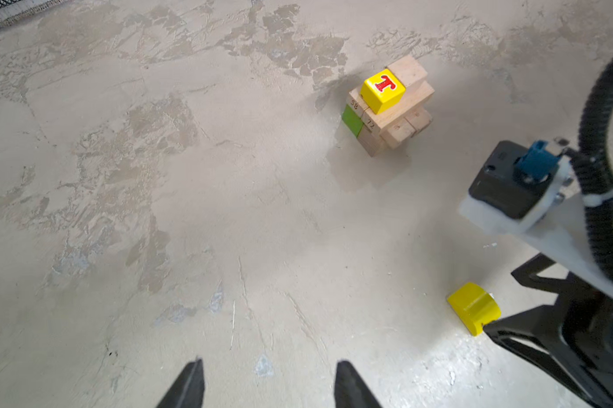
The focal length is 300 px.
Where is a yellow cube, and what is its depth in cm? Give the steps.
Position in the image: (384, 89)
Endpoints: (373, 76), (392, 106)
Size in pixels = sqrt((392 - 373)^2 + (106 - 76)^2) = 36 px
True size ≈ 3.3 cm
Distance = focal length * true size / size in pixels = 300 * 3.3 / 36 = 27.5 cm
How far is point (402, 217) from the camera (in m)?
0.316
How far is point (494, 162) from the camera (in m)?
0.176
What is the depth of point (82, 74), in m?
0.389
